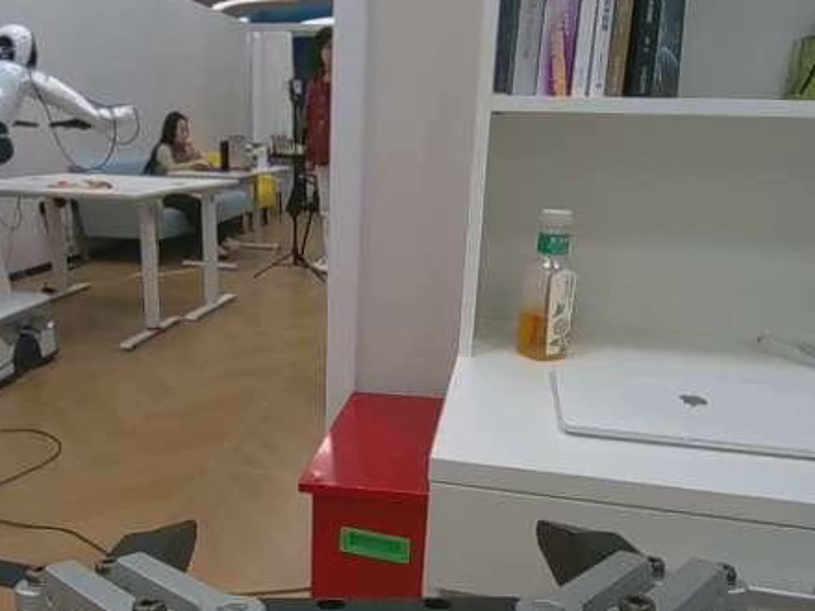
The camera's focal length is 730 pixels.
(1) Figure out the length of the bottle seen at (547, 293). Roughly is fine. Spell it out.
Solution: twenty centimetres
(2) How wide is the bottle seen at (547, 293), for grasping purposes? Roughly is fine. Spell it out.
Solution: seven centimetres
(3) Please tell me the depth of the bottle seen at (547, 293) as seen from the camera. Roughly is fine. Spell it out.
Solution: ninety-seven centimetres
